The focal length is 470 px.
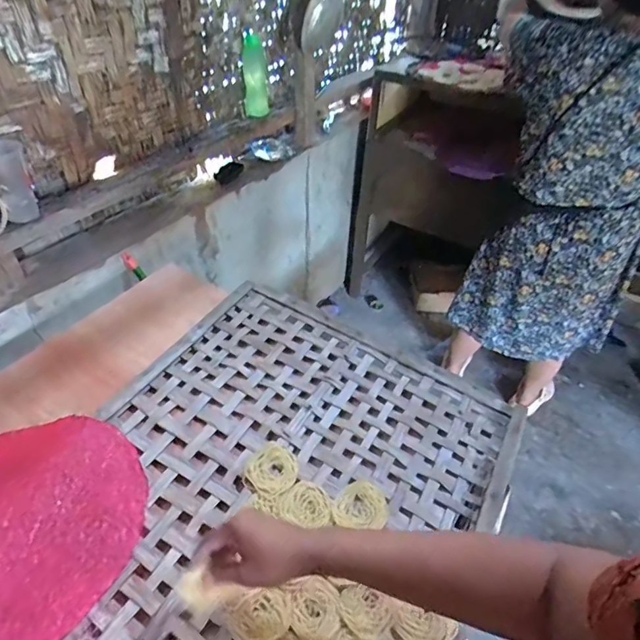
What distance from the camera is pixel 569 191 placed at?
1.193m

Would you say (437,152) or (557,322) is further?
(437,152)

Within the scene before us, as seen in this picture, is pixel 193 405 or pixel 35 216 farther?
pixel 35 216

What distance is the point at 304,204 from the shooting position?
5.679ft

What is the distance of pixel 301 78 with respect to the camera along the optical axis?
1491 mm

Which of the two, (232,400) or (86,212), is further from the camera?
(86,212)

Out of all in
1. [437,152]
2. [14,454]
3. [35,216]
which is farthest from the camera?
[437,152]

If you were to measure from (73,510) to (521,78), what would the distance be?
4.329 feet

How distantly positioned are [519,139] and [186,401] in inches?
42.38

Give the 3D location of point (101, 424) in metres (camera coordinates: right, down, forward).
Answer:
(-0.339, 0.162, 0.735)

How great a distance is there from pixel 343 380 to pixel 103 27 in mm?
899

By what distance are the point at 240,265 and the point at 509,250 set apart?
807 millimetres

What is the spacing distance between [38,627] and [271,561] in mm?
304

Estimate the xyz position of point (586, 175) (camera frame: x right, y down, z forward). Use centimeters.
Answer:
(64.4, -34.9, 114.6)

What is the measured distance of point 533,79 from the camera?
3.820 feet

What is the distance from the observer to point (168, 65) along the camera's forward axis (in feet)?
3.902

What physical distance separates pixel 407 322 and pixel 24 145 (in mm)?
1651

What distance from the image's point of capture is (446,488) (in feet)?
2.310

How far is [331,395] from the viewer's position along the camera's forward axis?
81.7 centimetres

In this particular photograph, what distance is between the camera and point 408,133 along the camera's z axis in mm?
1913

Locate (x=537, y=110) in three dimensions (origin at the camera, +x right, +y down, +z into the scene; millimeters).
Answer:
(533, -514, 1164)

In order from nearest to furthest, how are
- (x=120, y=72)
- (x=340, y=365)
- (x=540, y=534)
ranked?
(x=340, y=365) < (x=120, y=72) < (x=540, y=534)

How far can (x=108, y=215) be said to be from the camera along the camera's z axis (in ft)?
3.965
